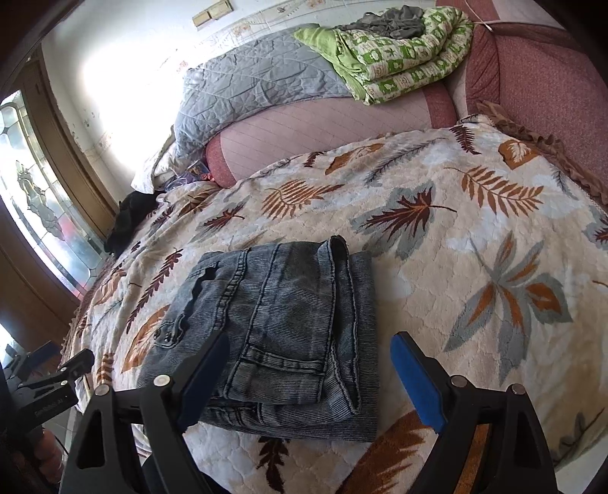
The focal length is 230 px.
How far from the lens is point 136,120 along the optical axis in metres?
0.746

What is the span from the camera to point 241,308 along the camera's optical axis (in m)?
0.202

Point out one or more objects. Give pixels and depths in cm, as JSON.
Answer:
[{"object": "leaf-print blanket", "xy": [436, 266], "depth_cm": 21.9}]

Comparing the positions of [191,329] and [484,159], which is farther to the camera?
[484,159]

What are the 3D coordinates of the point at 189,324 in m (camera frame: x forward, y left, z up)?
(0.198, 0.113, -0.054)

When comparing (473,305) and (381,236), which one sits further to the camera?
(381,236)

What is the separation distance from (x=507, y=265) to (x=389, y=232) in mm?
152

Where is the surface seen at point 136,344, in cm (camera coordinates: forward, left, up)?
(28.7, 27.6, -12.3)

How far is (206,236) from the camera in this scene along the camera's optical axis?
0.459 metres

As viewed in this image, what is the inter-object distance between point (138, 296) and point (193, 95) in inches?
26.03

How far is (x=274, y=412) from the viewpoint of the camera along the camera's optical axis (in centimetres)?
14.2

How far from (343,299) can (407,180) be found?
0.253 metres

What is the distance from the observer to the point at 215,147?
0.644 metres

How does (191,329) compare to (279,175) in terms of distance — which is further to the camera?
(279,175)

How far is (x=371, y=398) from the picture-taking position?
5.58 inches

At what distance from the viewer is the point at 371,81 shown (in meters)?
0.402

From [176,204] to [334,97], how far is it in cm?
58.1

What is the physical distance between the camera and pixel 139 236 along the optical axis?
687mm
